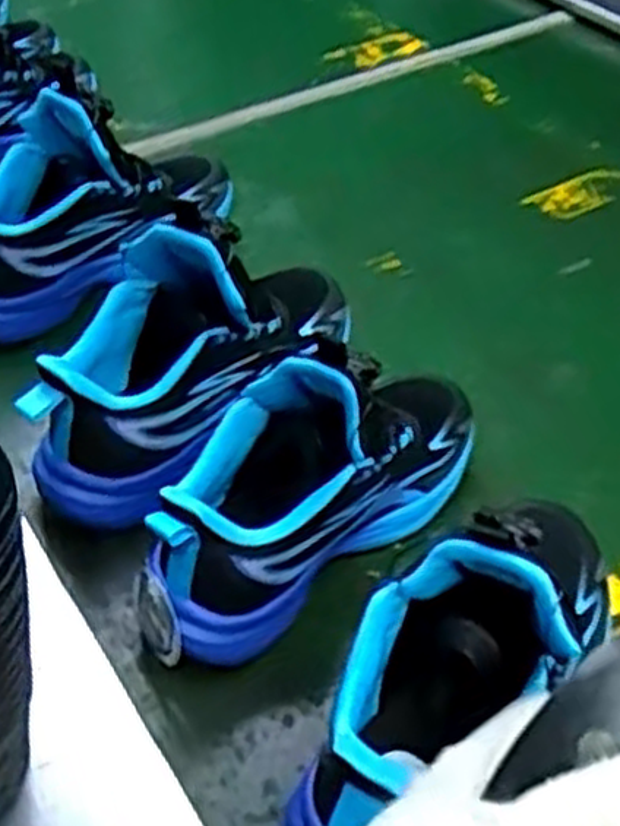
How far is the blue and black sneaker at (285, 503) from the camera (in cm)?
54.2
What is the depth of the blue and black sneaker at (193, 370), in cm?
60.9
